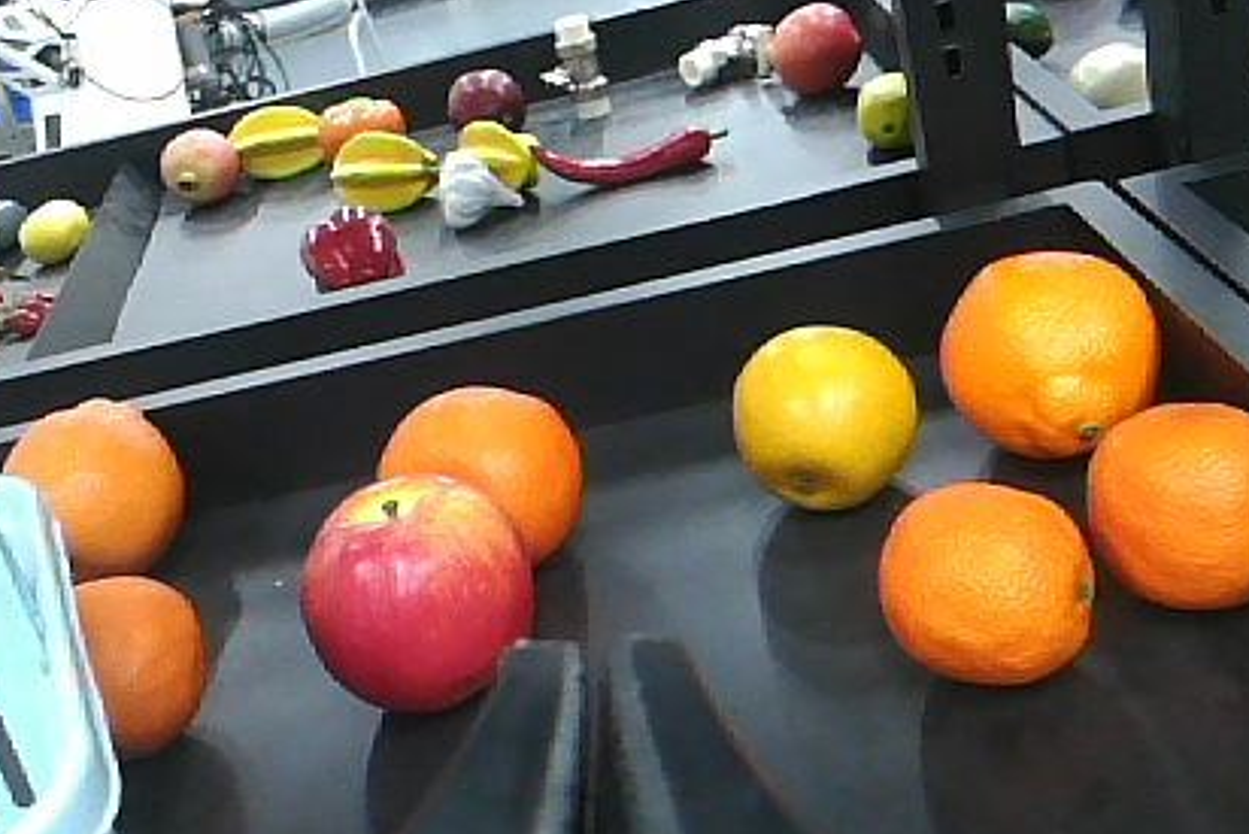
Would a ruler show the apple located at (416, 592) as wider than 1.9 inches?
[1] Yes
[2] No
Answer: 1
